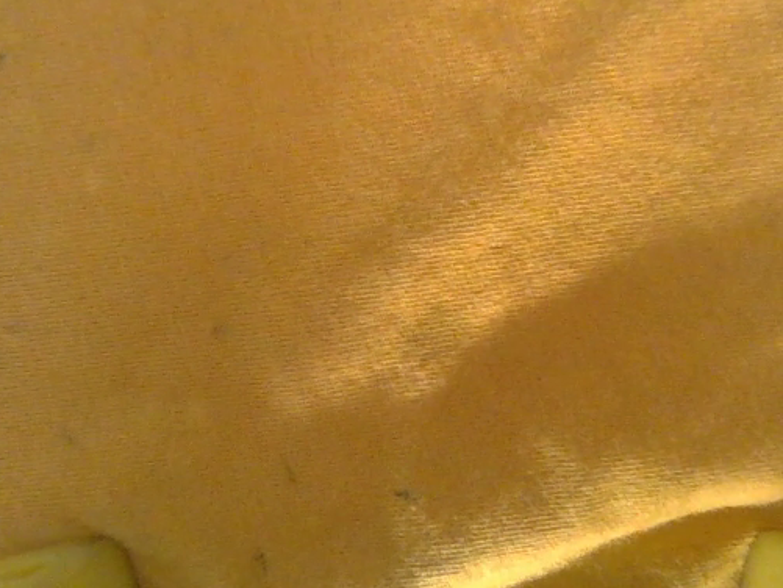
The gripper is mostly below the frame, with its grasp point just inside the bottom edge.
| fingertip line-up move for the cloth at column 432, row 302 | 0.0 inches to the left, 1.6 inches up. |
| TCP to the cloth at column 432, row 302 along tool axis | 0.3 inches. |
